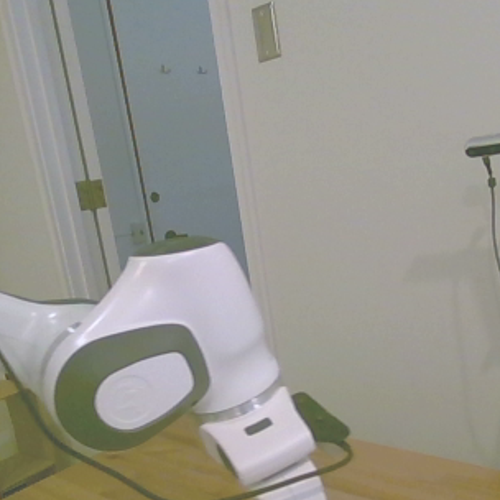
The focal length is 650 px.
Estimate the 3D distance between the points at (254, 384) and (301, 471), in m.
0.076
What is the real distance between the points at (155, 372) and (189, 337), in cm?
3.5
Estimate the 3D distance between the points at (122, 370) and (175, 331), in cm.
4.6
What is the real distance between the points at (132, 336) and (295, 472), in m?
0.157
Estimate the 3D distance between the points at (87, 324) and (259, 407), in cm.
14.3
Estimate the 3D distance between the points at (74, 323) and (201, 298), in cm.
10.3
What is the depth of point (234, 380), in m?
0.498
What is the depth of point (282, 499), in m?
0.476
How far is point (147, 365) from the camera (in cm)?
44.4
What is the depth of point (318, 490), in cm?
48.3
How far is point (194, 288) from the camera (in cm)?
46.9
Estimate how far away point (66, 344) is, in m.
0.458
